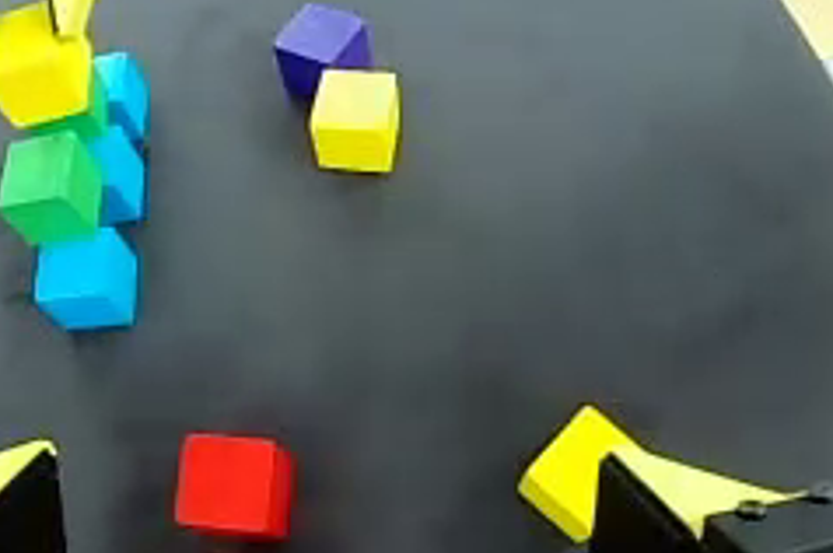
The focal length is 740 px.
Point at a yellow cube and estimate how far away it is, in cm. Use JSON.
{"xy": [355, 103], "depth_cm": 29.2}
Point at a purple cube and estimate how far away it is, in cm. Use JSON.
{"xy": [327, 40], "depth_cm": 31.2}
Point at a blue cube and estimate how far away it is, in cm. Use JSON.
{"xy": [85, 278], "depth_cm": 26.6}
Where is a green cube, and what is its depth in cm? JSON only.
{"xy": [54, 180], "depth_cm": 25.5}
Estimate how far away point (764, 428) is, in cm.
22.4
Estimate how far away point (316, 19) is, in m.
0.32
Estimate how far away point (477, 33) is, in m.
0.34
